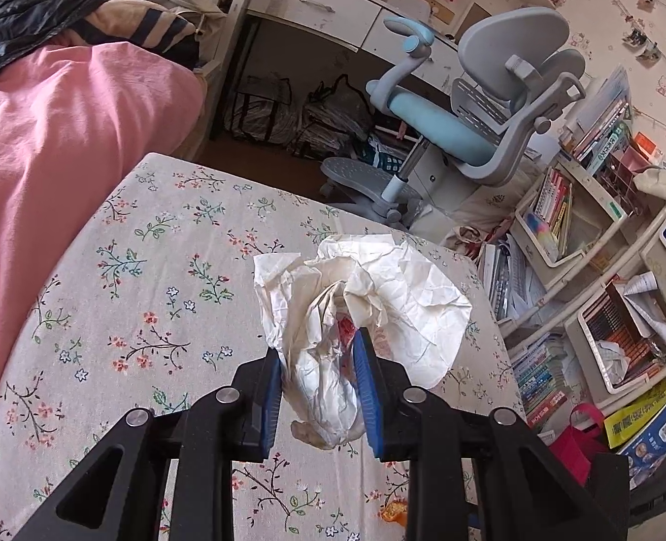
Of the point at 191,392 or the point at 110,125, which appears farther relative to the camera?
the point at 110,125

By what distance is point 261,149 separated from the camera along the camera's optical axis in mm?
1265

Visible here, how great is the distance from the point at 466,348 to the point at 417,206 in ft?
2.404

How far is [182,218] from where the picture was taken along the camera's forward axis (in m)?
0.264

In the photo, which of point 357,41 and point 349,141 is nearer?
point 357,41

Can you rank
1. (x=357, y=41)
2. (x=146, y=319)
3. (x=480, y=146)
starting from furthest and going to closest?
1. (x=357, y=41)
2. (x=480, y=146)
3. (x=146, y=319)

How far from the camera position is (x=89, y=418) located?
0.127 meters

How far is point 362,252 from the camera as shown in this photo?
0.147m

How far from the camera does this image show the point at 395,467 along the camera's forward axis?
20.2cm

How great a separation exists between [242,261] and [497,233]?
92.9cm

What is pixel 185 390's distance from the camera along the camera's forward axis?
6.95 inches

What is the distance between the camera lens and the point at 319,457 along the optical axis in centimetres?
18.7

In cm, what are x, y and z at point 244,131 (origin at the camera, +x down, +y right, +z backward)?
(-61.4, -38.8, -120.1)

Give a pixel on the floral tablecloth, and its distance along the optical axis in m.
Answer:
(133, 295), 0.197 m

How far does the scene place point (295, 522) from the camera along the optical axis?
147 millimetres

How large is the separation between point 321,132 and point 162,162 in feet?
3.722

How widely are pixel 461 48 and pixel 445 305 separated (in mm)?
664

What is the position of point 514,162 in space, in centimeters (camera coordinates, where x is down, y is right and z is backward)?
(-25.7, 44.8, -61.3)
